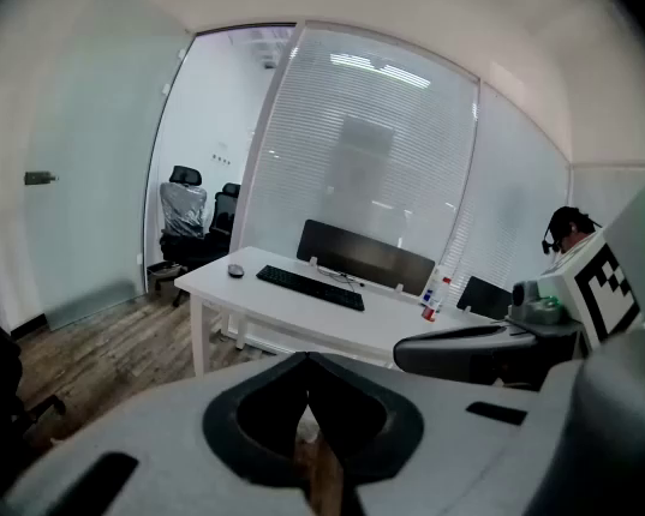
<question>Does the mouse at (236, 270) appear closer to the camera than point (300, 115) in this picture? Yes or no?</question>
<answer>Yes.</answer>
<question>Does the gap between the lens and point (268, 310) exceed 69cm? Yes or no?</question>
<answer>No.</answer>
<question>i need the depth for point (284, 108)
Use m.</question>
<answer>That's 0.901m.</answer>
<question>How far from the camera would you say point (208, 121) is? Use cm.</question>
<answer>Looks like 170.4cm.</answer>
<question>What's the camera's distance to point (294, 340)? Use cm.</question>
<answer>123.6cm from the camera.</answer>
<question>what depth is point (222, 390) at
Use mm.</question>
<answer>The camera is 56mm from point (222, 390).</answer>
